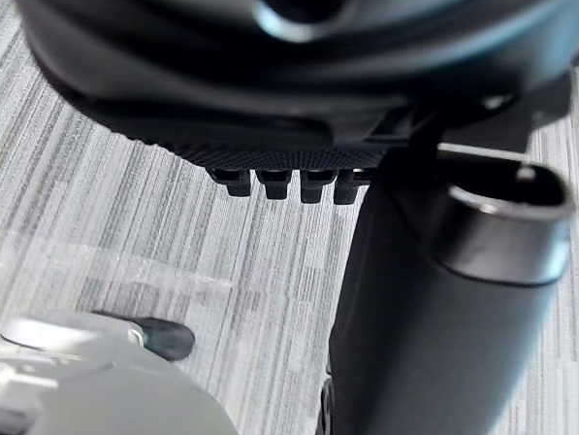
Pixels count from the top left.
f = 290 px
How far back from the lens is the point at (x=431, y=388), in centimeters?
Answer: approximately 4.7 cm
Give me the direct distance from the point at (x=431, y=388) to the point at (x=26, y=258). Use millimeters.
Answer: approximately 670 mm
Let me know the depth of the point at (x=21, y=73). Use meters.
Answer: approximately 0.575 m
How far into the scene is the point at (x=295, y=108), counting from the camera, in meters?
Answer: approximately 0.048 m
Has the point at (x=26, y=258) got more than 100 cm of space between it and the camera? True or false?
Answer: false
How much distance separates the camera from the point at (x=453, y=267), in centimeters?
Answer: approximately 3.7 cm
